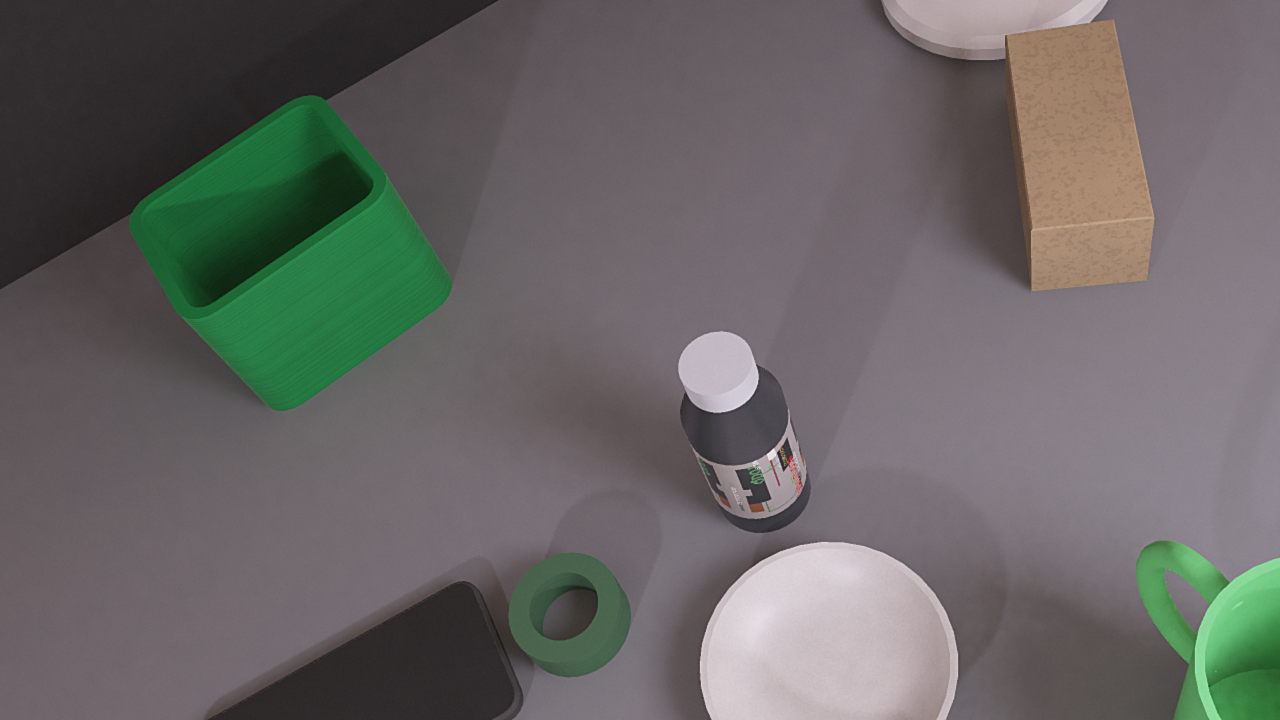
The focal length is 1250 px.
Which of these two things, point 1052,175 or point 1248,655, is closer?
point 1248,655

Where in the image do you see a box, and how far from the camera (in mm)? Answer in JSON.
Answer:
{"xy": [1077, 158], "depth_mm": 578}

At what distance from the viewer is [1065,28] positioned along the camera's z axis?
623mm

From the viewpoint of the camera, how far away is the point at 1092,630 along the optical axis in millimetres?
506

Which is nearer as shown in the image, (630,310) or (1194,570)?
(1194,570)

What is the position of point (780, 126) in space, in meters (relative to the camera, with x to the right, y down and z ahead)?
(0.079, -0.132, 0.703)

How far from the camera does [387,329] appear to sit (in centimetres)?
68.2

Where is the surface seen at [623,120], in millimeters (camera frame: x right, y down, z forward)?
(-10, -142, 738)

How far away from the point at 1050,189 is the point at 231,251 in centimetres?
44.8

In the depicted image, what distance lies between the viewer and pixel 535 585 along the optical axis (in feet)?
1.841

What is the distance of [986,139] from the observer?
65.9cm

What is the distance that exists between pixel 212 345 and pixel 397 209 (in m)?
0.116

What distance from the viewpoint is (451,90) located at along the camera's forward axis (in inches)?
31.21

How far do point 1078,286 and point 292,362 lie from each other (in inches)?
15.74

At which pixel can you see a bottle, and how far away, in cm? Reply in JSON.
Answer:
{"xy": [742, 434], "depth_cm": 50.2}

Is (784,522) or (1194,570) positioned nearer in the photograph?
(1194,570)

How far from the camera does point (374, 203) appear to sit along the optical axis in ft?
2.047

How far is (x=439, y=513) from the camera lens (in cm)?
61.9

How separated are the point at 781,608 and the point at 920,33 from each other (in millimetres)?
342
